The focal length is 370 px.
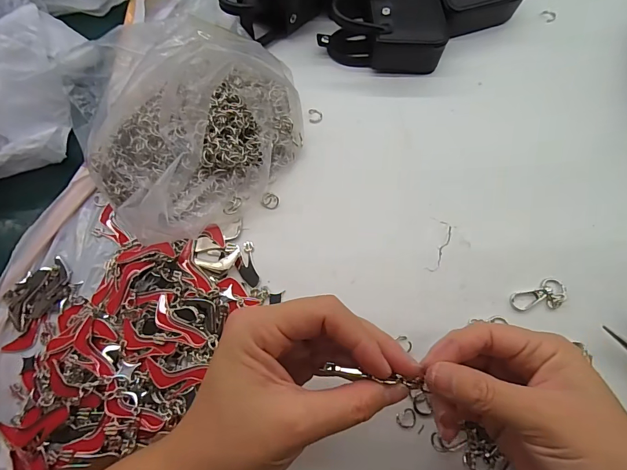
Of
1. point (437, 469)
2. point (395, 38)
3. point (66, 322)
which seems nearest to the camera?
point (437, 469)

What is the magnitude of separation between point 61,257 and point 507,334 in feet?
1.034

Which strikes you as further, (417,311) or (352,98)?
(352,98)

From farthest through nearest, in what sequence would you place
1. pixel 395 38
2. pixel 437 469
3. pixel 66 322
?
pixel 395 38
pixel 66 322
pixel 437 469

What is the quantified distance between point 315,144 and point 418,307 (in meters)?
0.155

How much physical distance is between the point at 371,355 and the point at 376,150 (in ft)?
0.629

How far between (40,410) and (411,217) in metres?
0.295

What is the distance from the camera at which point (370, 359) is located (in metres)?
0.172

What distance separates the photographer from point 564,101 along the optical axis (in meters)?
0.316

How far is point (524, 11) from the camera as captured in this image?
1.173 feet

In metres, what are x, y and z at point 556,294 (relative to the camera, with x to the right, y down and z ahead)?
(0.173, 0.042, 0.263)

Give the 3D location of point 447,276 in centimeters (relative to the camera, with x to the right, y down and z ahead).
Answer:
(10.0, 3.1, 27.4)

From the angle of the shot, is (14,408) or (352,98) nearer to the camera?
(14,408)

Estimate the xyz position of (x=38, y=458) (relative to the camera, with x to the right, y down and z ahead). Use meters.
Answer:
(-0.179, 0.145, 0.239)

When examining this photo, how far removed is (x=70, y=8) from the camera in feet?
1.207

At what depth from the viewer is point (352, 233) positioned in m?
0.288

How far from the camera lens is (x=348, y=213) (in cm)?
29.3

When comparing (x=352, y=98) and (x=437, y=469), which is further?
(x=352, y=98)

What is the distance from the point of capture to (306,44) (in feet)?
1.134

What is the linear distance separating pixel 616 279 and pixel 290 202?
0.248 m

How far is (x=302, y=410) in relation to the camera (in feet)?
0.526

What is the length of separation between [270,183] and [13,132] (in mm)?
215

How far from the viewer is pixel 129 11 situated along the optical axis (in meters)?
0.353
